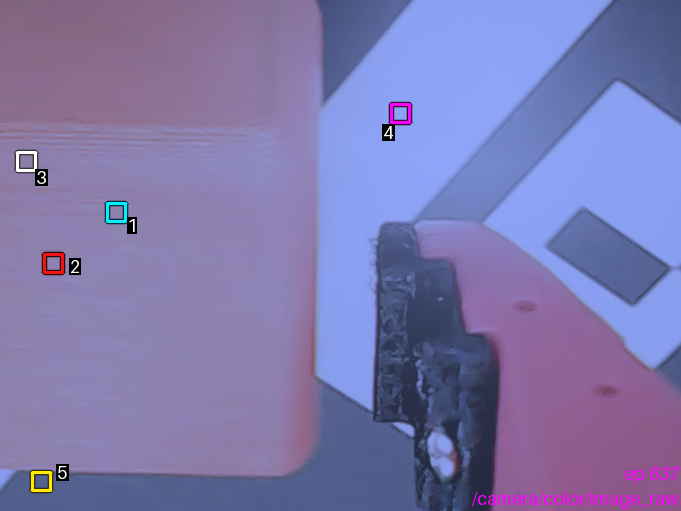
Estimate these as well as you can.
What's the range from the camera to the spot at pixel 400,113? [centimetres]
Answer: 11.6 cm
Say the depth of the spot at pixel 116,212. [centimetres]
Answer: 8.6 cm
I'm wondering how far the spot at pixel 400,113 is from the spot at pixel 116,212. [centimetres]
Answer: 4.2 cm
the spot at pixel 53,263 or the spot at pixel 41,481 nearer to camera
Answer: the spot at pixel 53,263
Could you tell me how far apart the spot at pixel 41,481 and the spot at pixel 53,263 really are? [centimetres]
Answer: 6.5 cm
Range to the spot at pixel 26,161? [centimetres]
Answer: 8.5 cm
